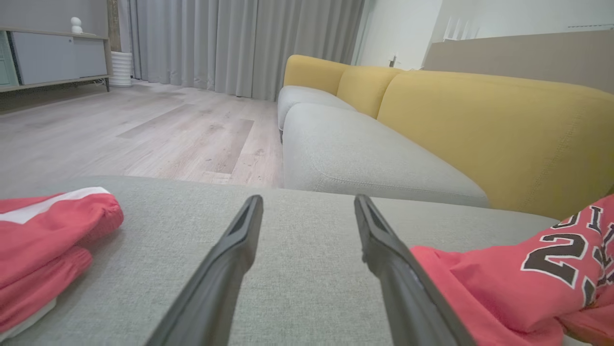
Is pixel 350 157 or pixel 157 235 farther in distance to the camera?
pixel 350 157

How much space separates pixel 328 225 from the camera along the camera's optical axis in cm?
30.4

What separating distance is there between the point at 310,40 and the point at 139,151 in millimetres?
2864

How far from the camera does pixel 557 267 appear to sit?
0.666ft

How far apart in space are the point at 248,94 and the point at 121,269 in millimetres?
3590

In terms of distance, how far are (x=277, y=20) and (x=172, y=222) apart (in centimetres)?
360.2

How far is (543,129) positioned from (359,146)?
490 mm

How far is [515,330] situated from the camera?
0.18 metres

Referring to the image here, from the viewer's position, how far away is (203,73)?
10.710ft

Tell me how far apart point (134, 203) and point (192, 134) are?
149.6 centimetres

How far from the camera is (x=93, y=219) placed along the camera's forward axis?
0.19 m

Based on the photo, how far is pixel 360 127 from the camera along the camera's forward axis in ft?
3.29

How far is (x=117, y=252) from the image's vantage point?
21.3 centimetres

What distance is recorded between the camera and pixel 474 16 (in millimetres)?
1547

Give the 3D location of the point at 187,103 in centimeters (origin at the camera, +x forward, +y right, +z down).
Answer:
(243.0, -125.9, -83.9)

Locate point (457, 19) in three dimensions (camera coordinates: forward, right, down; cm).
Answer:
(155.7, 103.7, -112.8)

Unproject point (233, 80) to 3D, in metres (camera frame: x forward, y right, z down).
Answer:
(3.338, -1.055, -1.472)

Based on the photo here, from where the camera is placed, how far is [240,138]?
172.5 centimetres

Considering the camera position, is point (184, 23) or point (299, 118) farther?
point (184, 23)

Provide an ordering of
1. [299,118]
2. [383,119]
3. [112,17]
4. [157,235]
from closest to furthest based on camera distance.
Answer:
1. [157,235]
2. [299,118]
3. [383,119]
4. [112,17]

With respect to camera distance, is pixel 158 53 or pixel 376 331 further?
pixel 158 53

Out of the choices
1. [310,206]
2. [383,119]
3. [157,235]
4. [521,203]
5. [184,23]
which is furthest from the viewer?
[184,23]

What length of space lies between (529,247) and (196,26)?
152.38 inches
